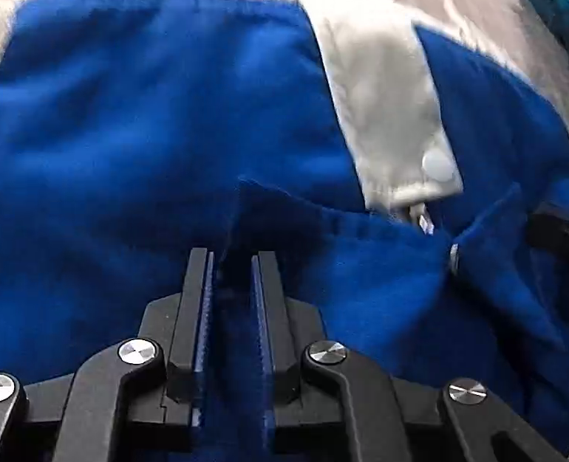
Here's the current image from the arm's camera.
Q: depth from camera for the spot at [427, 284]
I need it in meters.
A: 0.144 m
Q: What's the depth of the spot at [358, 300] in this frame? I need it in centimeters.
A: 13.7 cm
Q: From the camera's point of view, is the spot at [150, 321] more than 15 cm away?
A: no
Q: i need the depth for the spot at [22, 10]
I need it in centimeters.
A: 12.9 cm
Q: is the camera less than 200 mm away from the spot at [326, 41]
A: yes
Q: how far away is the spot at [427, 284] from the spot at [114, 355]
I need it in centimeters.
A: 10.1 cm
